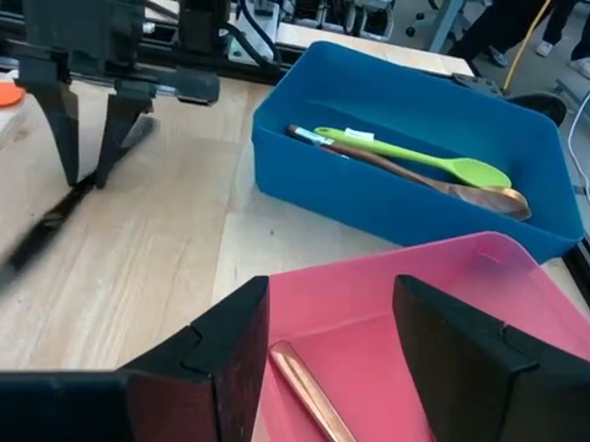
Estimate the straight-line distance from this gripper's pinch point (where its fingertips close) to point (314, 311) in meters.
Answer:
0.139

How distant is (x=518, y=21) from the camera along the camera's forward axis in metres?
2.581

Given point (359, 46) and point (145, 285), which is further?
point (359, 46)

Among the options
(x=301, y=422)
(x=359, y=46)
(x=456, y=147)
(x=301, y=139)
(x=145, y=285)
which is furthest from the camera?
(x=359, y=46)

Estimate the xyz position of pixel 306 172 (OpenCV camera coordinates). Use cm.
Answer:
(0.9, -3.7, 30.5)

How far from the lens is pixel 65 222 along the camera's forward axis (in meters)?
0.282

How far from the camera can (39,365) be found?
0.216m

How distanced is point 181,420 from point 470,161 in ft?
1.363

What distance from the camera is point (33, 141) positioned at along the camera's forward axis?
33.1 cm

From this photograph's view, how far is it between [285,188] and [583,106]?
109.25 inches

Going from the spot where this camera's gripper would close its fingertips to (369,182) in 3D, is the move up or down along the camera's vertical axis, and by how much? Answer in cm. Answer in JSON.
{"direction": "up", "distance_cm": 4.7}

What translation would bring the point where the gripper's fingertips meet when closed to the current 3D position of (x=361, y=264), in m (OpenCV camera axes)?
(0.028, 0.005, 0.116)

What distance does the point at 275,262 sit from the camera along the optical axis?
29.4 centimetres

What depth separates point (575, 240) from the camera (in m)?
0.271

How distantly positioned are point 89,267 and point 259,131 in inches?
5.90

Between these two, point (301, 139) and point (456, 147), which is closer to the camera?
point (301, 139)

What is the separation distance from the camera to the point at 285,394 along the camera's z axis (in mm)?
232

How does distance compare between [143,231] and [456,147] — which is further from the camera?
[456,147]

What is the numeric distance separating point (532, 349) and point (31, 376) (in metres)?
0.070

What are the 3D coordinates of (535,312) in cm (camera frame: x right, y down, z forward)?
(15.2, 5.8, 25.2)

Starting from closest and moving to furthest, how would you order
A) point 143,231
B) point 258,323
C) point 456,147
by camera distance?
point 258,323 → point 143,231 → point 456,147

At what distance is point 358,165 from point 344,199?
0.127 ft

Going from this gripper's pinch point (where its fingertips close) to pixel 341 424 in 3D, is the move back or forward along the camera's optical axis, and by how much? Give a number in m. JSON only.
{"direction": "forward", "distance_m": 0.112}

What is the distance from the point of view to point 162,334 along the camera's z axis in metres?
0.241

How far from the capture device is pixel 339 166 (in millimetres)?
288

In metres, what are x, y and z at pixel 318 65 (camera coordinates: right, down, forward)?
(0.025, -0.161, 0.414)

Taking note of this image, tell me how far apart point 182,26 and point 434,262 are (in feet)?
1.164
